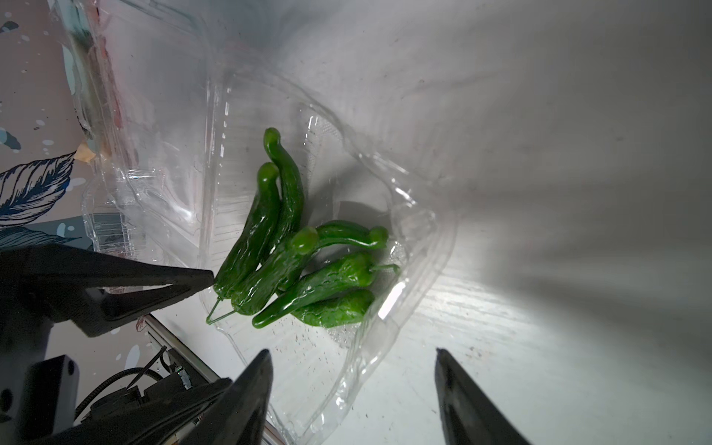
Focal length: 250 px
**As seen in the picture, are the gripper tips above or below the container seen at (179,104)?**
below

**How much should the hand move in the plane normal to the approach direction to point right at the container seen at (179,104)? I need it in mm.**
left 190 millimeters, up 72 millimeters

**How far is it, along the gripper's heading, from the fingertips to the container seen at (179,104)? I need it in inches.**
approximately 9.0 inches

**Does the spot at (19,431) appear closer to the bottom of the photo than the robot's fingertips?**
yes

